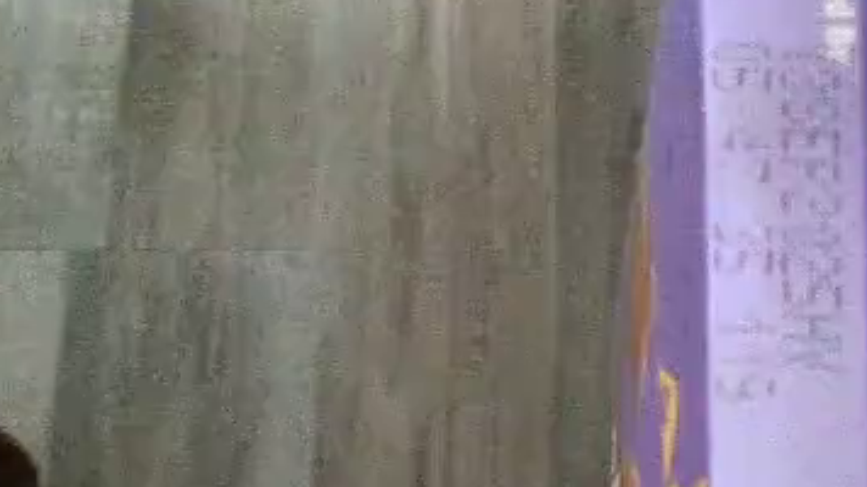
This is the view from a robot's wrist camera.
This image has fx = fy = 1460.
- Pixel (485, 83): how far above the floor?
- 0.0 centimetres.
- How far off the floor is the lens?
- 59.3 centimetres.
